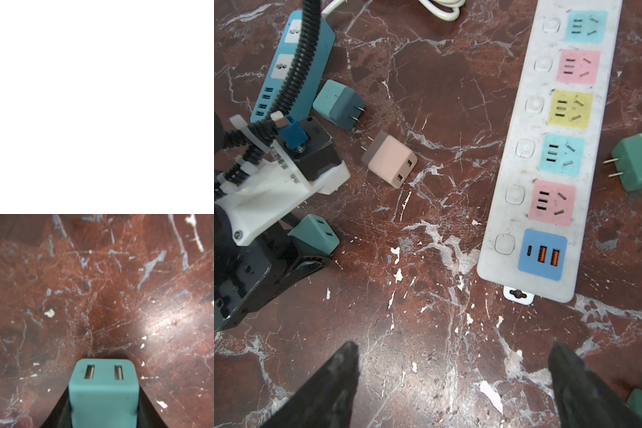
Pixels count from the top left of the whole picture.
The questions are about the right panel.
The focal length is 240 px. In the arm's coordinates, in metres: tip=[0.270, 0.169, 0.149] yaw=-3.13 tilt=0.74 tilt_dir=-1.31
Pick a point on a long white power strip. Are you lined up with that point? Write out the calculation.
Long white power strip: at (543, 148)
Where the gripper would land, going straight down: (480, 310)
Gap right in the picture ≈ 0.065 m
Gap up in the picture ≈ 0.133 m
Picture right, in the arm's axes = (cos(yaw), sin(yaw)) = (cos(-3.13), sin(-3.13)) = (-1.000, -0.012)
Picture up, in the arm's axes = (-sin(yaw), cos(yaw)) = (0.012, -1.000)
Move = gap right × picture right + gap up × picture up = 0.065 × (-1.000, -0.012) + 0.133 × (0.012, -1.000) = (-0.063, -0.134) m
Goal = tip + move = (0.270, 0.169) + (-0.063, -0.134) = (0.207, 0.035) m
Distance to move = √((-0.063)² + (-0.134)²) = 0.148 m
Lined up (within 0.02 m)? 0.148 ≥ 0.02, so no
